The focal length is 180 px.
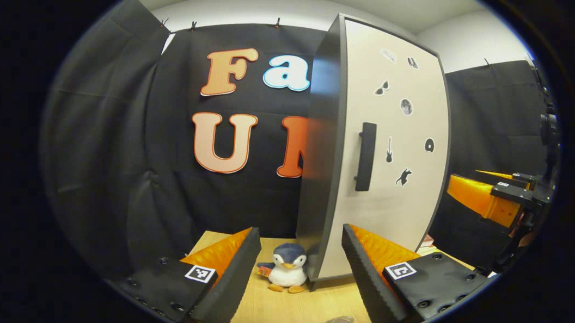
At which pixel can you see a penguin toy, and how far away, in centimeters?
(287, 273), 44.1 centimeters

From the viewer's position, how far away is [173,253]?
747 mm

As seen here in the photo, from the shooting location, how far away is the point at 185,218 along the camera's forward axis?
2.794 feet

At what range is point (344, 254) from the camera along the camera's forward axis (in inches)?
14.47

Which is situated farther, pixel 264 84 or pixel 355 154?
pixel 264 84

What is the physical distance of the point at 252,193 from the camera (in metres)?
0.820

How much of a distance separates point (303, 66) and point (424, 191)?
846 millimetres

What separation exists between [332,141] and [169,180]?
85.9 centimetres

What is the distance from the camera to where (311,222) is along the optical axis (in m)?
0.466

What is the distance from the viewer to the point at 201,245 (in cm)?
65.4

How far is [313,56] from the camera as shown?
2.603 feet

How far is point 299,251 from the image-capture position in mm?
434

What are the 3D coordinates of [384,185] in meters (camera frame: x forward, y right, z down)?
(0.341, 0.213, 0.063)

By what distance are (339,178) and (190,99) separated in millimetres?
818

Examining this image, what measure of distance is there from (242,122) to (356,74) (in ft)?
1.927

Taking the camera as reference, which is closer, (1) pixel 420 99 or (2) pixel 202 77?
(1) pixel 420 99

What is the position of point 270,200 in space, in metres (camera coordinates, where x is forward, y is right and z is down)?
(0.832, -0.085, 0.220)

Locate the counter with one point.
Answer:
(287, 311)
